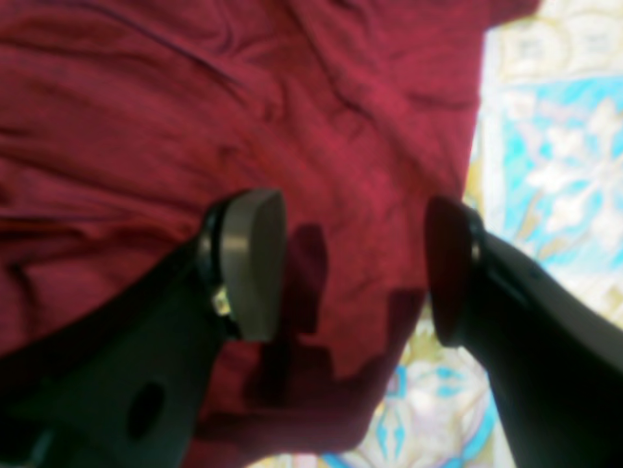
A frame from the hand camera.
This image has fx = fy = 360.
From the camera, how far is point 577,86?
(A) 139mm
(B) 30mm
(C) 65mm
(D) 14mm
A
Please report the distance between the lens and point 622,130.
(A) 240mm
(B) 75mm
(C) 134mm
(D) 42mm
C
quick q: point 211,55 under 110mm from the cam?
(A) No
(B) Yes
A
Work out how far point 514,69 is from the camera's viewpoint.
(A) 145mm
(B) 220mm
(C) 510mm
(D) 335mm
A
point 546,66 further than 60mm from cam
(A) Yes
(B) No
A
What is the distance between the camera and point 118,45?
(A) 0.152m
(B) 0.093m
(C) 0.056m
A
